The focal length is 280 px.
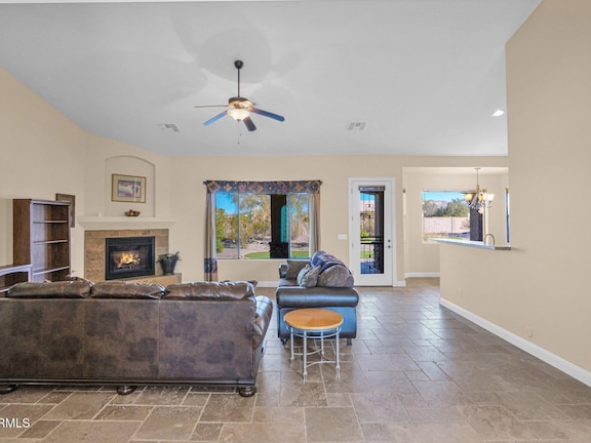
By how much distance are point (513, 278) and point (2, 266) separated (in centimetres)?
641

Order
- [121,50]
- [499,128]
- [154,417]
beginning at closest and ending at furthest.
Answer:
[154,417] → [121,50] → [499,128]

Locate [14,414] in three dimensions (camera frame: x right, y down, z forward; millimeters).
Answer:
(-2098, 1443, 1969)

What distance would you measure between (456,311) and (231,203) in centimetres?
490

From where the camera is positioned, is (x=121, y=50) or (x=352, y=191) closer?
(x=121, y=50)

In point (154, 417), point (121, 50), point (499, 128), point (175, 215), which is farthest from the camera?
point (175, 215)

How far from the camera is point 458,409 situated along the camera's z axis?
2141 mm

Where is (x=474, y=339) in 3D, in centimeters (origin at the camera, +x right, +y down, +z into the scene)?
(215, 143, 342)

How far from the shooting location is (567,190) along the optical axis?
2703 millimetres

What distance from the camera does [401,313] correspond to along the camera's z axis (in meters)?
4.45

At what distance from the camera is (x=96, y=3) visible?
2.59 meters

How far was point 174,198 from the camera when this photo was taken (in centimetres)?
632

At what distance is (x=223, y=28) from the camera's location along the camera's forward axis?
288cm

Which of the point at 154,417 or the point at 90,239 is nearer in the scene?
the point at 154,417

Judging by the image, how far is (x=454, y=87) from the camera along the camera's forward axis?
13.3ft

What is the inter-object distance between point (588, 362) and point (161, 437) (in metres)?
3.53

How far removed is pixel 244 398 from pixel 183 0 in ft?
11.5

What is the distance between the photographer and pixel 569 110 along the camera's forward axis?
2677 millimetres

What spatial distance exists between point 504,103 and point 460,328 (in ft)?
11.6

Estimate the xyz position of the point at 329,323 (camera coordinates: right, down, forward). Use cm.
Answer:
(31, 93, 253)

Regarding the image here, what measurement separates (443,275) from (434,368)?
246cm

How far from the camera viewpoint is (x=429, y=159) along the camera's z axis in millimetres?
6447

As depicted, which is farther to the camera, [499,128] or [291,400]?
[499,128]
